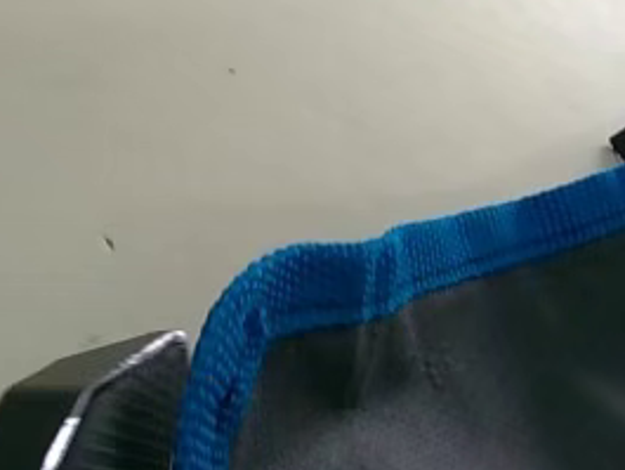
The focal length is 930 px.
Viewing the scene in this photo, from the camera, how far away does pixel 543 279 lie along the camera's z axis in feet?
0.462

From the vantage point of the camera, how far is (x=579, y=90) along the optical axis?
194 mm

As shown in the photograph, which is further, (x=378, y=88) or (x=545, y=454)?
(x=378, y=88)

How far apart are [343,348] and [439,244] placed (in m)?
0.025

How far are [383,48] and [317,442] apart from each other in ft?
0.313

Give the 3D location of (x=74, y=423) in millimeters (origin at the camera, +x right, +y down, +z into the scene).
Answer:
(-18, 14, 70)

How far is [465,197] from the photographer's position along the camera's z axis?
15.9cm

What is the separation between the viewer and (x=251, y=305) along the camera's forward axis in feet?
0.361

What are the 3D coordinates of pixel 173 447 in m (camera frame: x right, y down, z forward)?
(-0.013, 0.020, 0.088)

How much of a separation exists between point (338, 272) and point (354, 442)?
0.072ft

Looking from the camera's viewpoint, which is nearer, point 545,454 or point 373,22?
point 545,454

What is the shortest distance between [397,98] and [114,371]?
10.6cm

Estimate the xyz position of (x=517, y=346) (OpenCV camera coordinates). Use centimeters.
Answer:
(3.0, 1.6, 13.2)

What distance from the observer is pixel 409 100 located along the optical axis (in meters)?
0.173

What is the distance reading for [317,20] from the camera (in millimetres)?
179

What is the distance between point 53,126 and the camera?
13.8 cm

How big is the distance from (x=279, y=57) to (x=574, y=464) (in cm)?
8.8

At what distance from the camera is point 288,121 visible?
0.157m

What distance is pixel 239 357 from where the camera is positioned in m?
0.106
